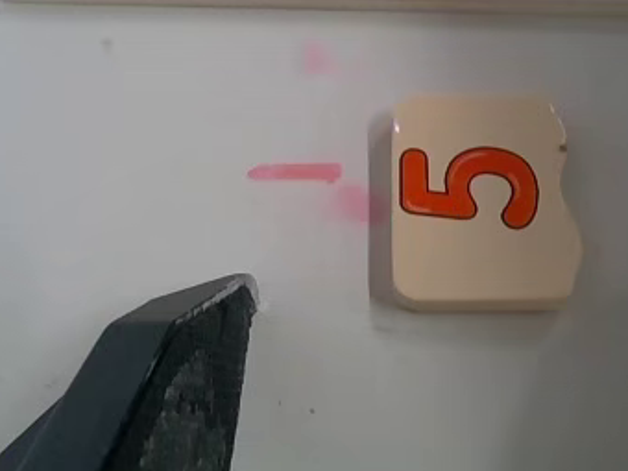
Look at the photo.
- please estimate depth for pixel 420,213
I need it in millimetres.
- 109 mm
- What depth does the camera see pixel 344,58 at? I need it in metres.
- 0.126 m
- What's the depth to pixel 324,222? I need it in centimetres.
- 11.3 cm
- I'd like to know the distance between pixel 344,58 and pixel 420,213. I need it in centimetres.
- 3.4 cm
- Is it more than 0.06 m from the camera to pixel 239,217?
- yes
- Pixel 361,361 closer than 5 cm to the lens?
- no
